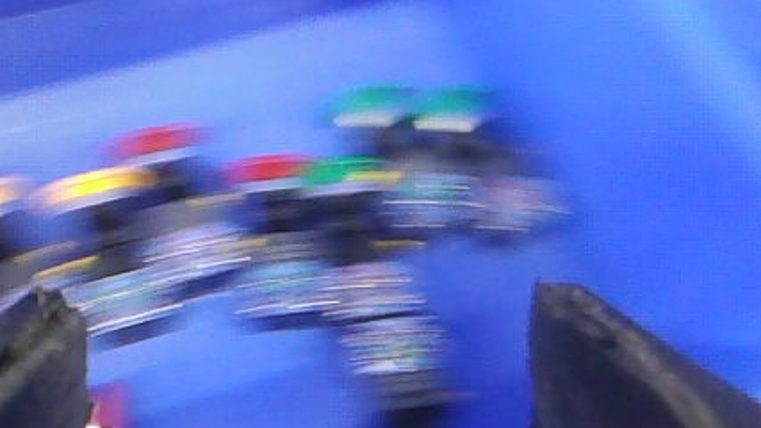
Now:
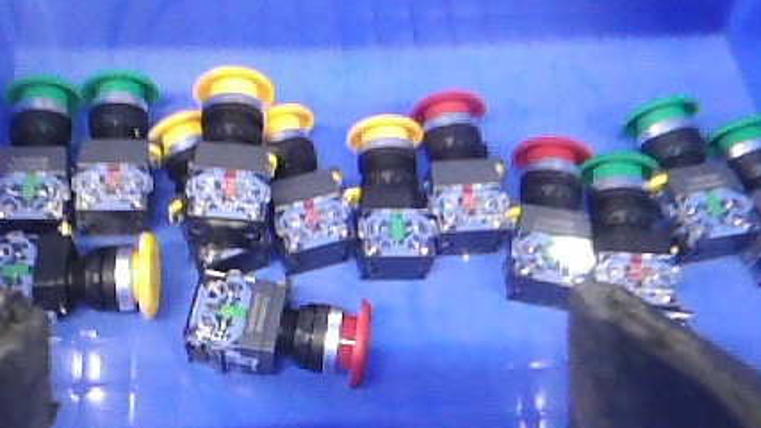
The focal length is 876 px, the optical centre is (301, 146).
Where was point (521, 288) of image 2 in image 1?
[269, 323]
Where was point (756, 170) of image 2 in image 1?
[480, 146]
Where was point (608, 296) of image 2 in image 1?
on the gripper
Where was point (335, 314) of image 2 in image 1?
hidden
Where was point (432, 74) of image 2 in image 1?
[153, 96]
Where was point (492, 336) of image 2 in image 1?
[251, 376]
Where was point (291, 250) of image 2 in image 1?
hidden
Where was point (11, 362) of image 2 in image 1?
on the gripper
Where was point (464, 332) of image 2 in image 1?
[221, 380]
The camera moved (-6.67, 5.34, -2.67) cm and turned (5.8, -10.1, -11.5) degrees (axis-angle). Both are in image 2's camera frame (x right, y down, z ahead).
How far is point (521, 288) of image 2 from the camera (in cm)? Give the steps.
Match in image 1: (269, 323)
Lens distortion: small
Corrected for the turn = (269, 323) rotated by (-5.8, 10.1, 11.5) degrees = (379, 424)
Disparity in x = 379 - 521 = -142 px
Pixels from centre = 379 - 301 = 78 px
Depth = (focal length * move right - pixels from centre * move ahead) / disparity = (876 * (-6.67) - 78 * (-2.67)) / (-142) = (-5842.92 - (-208.26)) / (-142) = -5634.66 / (-142) = 39.7 cm
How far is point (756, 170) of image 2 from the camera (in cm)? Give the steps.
Match in image 1: (480, 146)
Lens distortion: small
Corrected for the turn = (480, 146) rotated by (-5.8, 10.1, 11.5) degrees = (637, 291)
Disparity in y = 291 - 170 = 121 px
Pixels from centre = 291 - 146 = 145 px
Depth = (focal length * move down - pixels from centre * move ahead) / disparity = (876 * 5.34 - 145 * (-2.67)) / 121 = (4677.84 - (-387.15)) / 121 = 5064.99 / 121 = 41.9 cm
